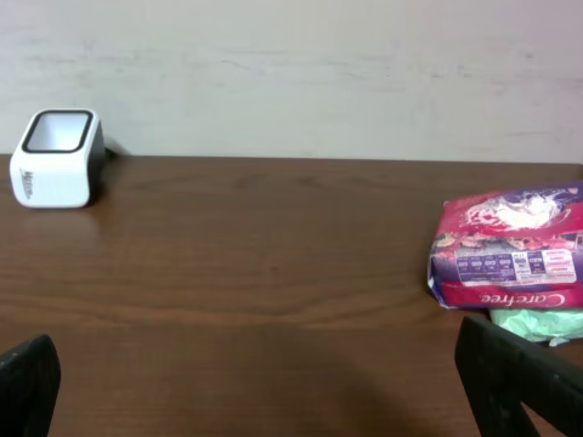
Do we move right or left to line up with the pale green packet?
Answer: right
Where is the white barcode scanner left-right relative to the gripper fingers, and how far? I need it in m. Use signs: + is right.
Answer: -0.212
Along the line the hand is pointing, how far ahead of the fingertips does the white barcode scanner lie? I need it in m.
Answer: 0.349
